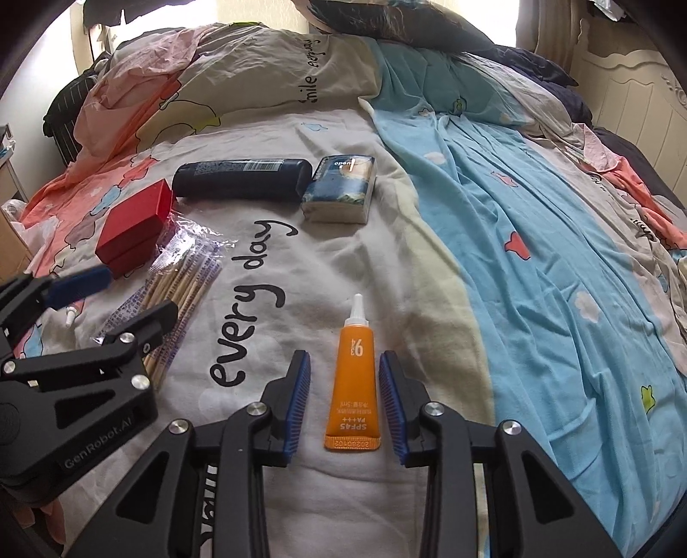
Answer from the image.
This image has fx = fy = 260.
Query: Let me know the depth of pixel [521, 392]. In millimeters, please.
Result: 96 millimeters
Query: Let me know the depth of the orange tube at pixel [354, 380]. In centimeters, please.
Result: 10.9 centimeters
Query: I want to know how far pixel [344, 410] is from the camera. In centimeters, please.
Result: 10.4 centimeters
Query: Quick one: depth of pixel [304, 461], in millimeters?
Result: 98 millimeters
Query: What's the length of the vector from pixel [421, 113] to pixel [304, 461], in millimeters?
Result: 441 millimeters
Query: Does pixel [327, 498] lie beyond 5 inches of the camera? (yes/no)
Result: no
